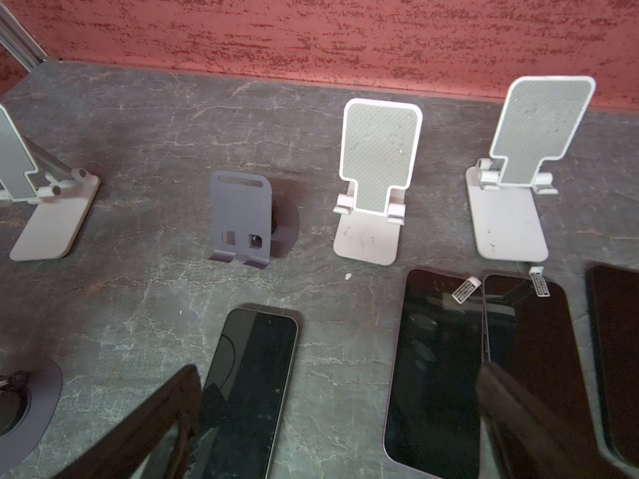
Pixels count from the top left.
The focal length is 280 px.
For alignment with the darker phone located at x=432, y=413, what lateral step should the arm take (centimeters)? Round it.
right by 8
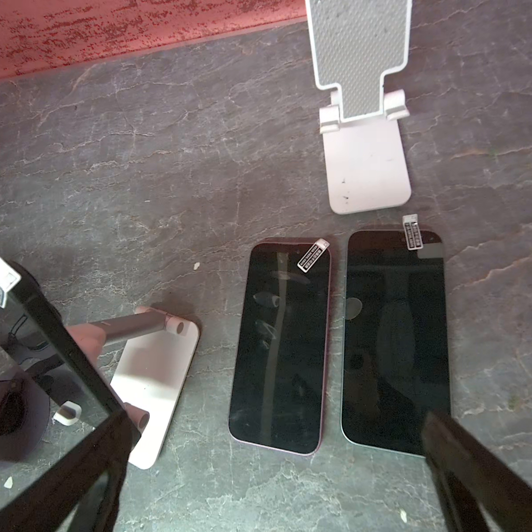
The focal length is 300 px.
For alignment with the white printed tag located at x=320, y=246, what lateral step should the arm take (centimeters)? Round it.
right by 4
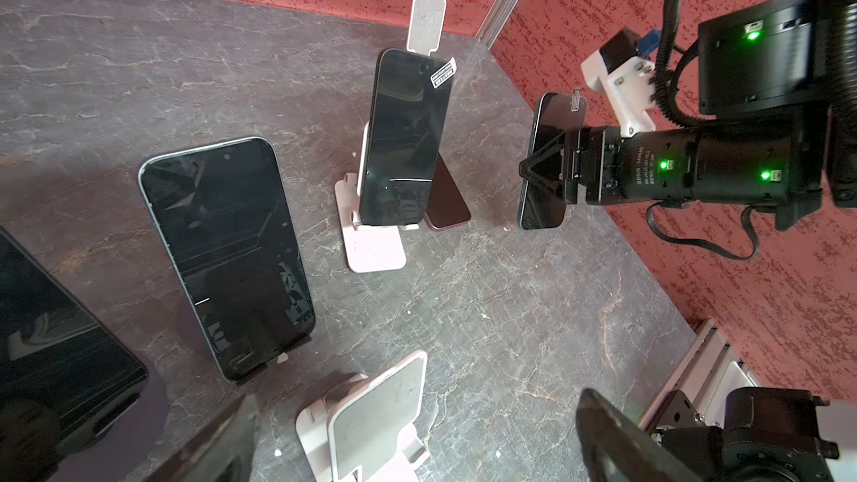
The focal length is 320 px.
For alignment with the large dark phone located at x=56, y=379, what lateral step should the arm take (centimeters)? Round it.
left by 17
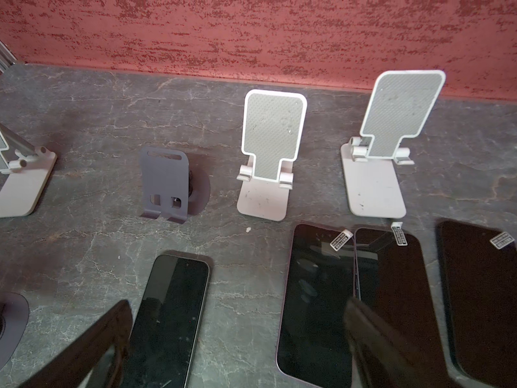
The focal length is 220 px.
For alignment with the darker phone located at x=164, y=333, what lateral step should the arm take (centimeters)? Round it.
left by 8
